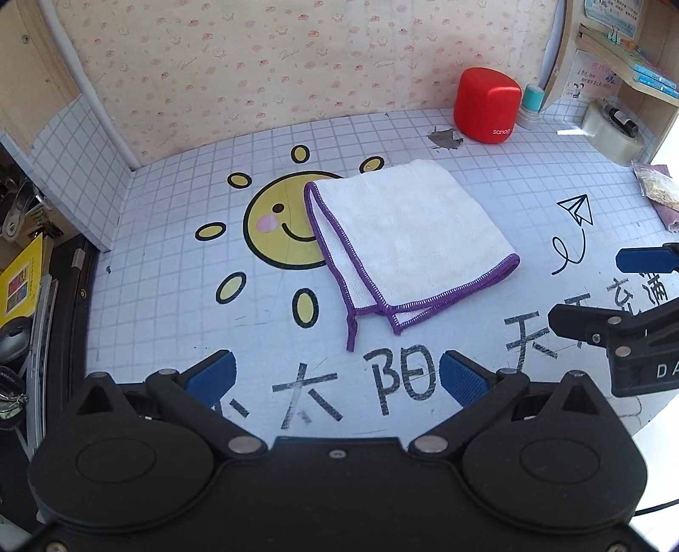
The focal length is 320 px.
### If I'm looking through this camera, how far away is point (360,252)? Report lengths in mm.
Point (360,252) sits about 245 mm away.

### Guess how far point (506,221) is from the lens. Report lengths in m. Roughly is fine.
Approximately 0.27 m.

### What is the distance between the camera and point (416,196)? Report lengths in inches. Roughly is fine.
11 in.

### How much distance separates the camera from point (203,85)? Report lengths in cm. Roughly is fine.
That's 28 cm.

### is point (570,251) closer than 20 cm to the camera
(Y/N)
N.

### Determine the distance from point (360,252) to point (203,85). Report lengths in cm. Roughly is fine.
Somewhere around 26 cm.

